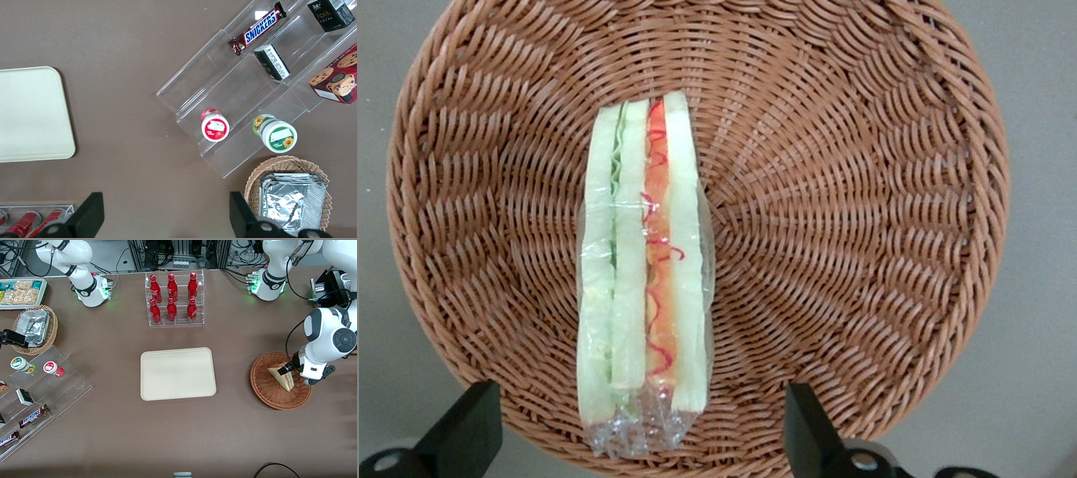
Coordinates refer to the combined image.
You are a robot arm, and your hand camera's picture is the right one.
remaining stroke from the jaw tips to the basket at (865, 180) (inches) = 4.1
remaining stroke from the jaw tips to the sandwich at (644, 261) (inches) = 1.4
wrist-cam end effector alignment to the basket at (865, 180) (inches) = right 4.4, up 2.6
pre-approach TCP alignment for the sandwich at (644, 261) (inches) = left 0.1, up 1.5
